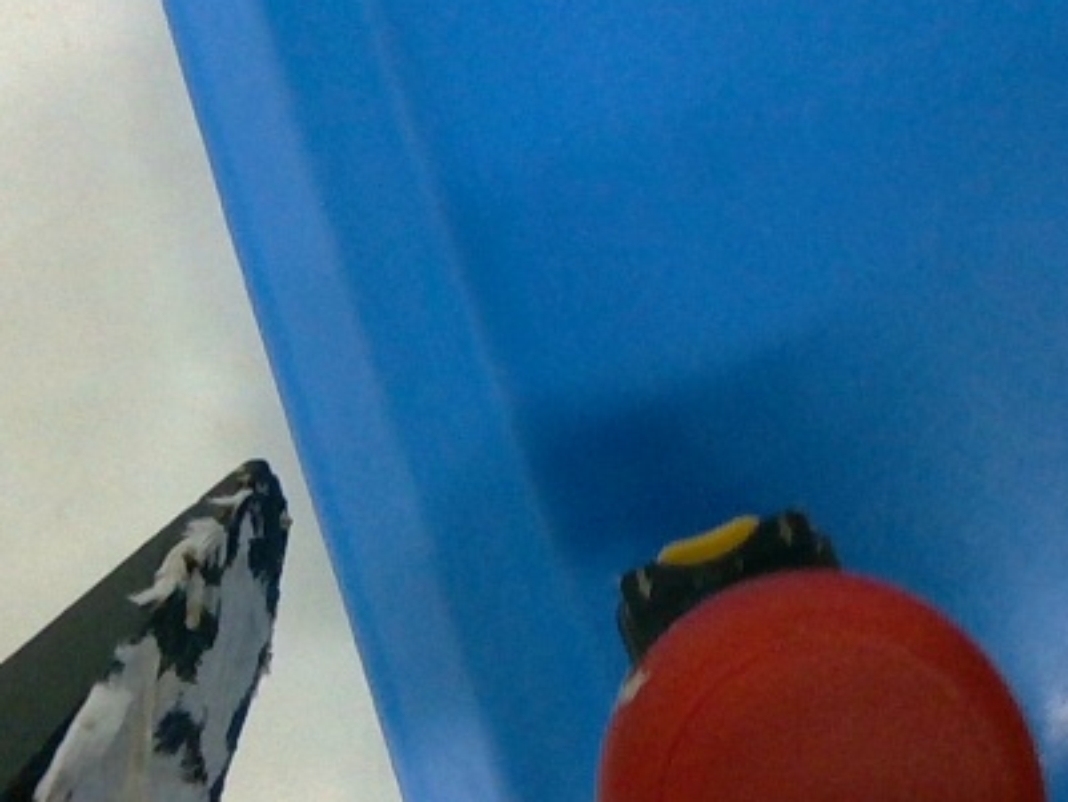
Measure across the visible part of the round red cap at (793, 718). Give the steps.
Actual size ≈ 3.2 cm
Endpoints: (613, 718), (1024, 718)
Size in pixels = 1024 - 613 = 411 px
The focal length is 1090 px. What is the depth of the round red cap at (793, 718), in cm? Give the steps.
Distance from the camera = focal length · actual size / size in pixels = 1090 · 3.2 / 411 = 8.5 cm
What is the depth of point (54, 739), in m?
0.067
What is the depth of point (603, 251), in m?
0.172
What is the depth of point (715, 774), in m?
0.081
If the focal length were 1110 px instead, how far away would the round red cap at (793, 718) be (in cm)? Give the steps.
Distance from the camera = focal length · actual size / size in pixels = 1110 · 3.2 / 411 = 8.6 cm
